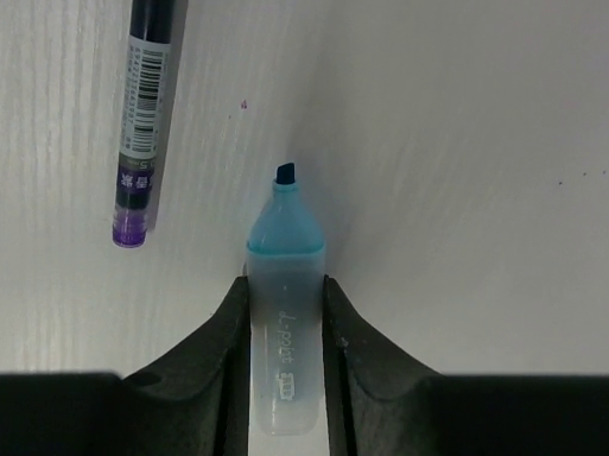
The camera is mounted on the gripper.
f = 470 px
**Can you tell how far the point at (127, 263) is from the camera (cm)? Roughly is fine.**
Around 15 centimeters.

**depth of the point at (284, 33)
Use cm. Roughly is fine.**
Approximately 12 centimeters.

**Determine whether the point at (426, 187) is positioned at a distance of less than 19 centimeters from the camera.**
Yes.

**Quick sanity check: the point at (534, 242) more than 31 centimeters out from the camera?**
No.

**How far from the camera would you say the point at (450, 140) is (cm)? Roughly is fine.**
Depth: 14 centimeters.

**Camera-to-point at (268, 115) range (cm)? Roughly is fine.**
Roughly 13 centimeters from the viewpoint.

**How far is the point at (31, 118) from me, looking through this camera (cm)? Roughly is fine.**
Looks like 12 centimeters.

